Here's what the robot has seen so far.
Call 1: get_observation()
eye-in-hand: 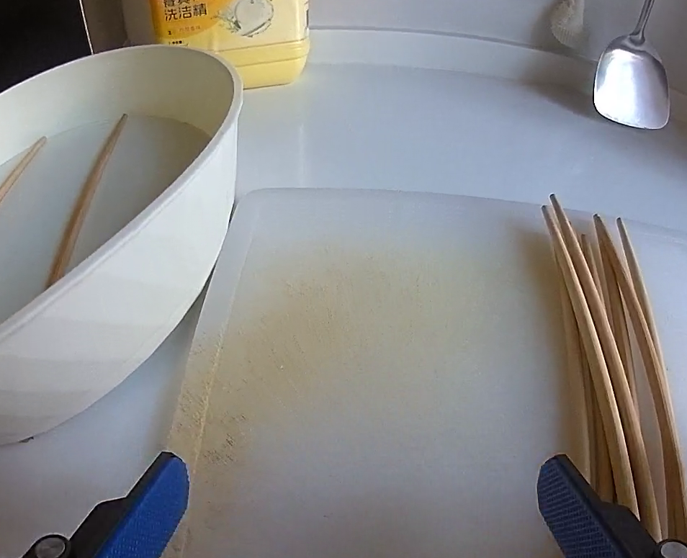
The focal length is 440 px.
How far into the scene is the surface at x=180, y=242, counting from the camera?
15.6 cm
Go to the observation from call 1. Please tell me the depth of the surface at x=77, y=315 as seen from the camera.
12.1 cm
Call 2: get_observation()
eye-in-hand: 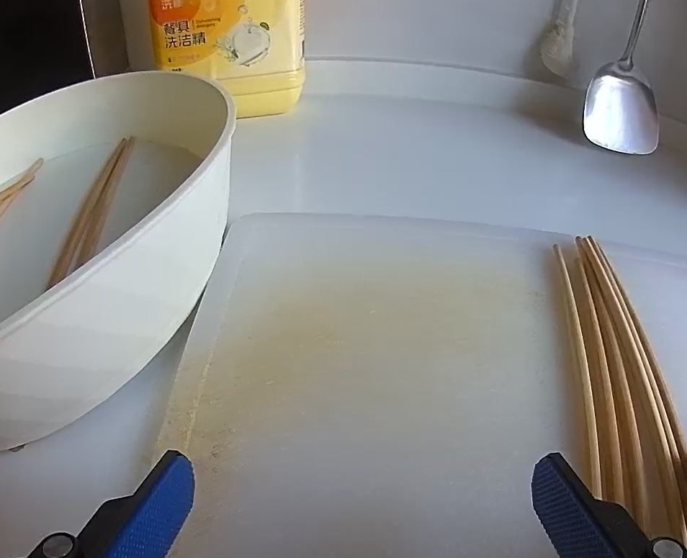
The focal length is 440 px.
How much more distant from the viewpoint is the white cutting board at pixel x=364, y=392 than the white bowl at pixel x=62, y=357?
3.9 cm
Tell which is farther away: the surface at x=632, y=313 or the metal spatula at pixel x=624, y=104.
The metal spatula at pixel x=624, y=104
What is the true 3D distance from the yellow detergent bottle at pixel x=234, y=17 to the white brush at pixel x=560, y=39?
32.1 cm
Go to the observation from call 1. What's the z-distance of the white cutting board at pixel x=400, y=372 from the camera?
16.9 cm
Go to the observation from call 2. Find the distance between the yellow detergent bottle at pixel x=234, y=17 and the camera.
31.7 cm
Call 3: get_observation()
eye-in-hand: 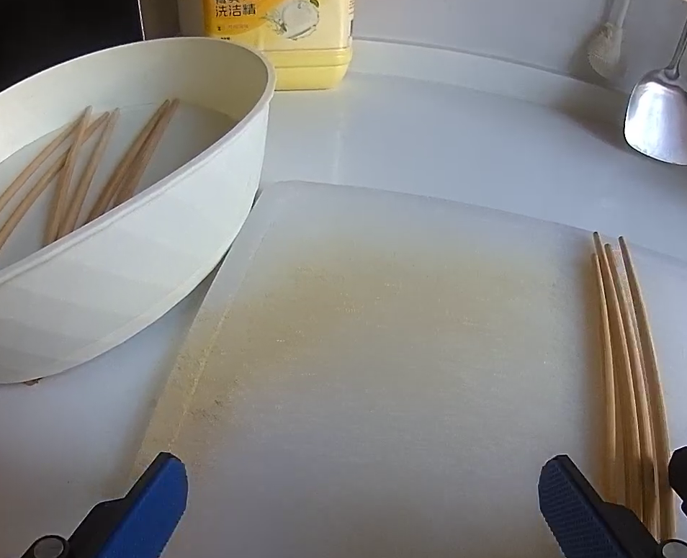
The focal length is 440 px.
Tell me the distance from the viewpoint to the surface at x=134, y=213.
13.8 cm
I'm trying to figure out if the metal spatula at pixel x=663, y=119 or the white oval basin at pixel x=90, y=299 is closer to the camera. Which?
The white oval basin
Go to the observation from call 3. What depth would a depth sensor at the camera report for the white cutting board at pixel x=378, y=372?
17.1 cm
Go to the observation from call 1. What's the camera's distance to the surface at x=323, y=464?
14.4 cm
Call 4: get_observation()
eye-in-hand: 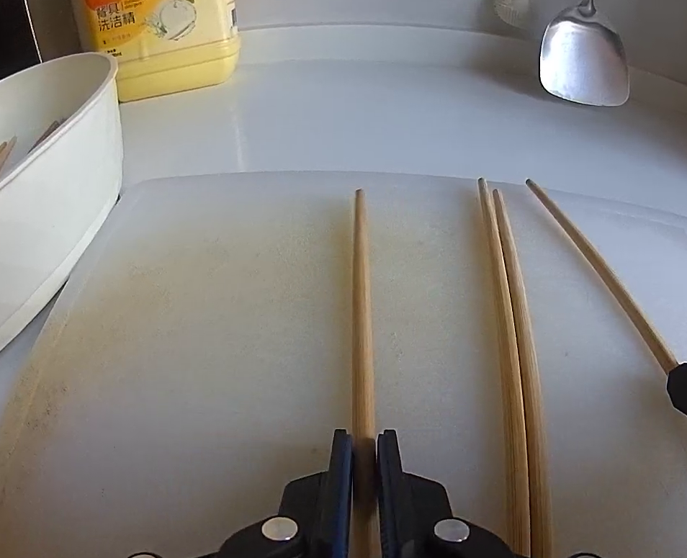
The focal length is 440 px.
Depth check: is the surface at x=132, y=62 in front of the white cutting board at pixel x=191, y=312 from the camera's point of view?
No
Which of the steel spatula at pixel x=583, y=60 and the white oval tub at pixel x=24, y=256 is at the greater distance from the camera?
The steel spatula
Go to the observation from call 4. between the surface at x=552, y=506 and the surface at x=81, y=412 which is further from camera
The surface at x=81, y=412
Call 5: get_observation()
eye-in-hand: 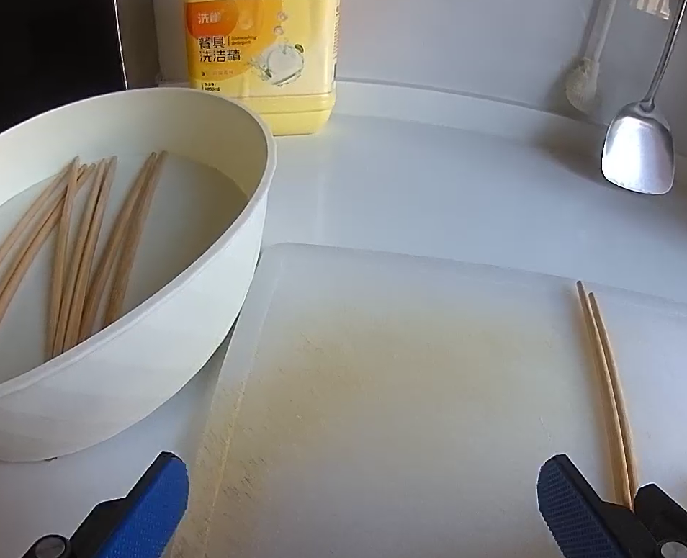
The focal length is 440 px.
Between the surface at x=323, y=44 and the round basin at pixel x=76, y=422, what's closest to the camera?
The round basin at pixel x=76, y=422
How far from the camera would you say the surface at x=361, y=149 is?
39.1 cm
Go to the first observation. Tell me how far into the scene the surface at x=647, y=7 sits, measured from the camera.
29.1 cm
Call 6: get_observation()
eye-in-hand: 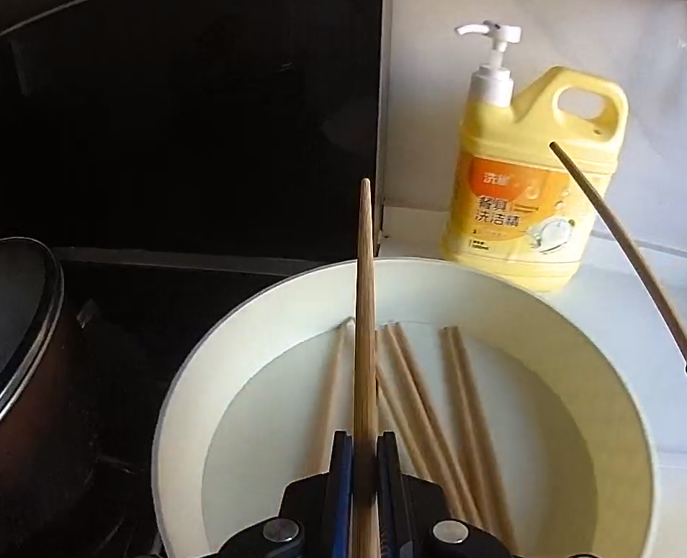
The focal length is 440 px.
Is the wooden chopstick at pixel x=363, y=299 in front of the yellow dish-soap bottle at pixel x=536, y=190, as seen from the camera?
Yes
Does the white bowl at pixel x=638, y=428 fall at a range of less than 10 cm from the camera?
No
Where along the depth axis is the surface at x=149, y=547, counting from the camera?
21.7 cm
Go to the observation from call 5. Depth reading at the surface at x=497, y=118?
43.9 cm
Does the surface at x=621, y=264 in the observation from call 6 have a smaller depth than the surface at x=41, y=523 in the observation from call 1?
No
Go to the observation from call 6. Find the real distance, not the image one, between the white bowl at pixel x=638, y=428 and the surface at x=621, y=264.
28.9 cm
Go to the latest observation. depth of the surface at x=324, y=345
32.9 cm
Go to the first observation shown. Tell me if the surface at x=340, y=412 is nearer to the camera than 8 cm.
No
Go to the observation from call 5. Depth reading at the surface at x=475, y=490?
16.1 cm
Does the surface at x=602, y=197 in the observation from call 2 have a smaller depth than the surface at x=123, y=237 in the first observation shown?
No
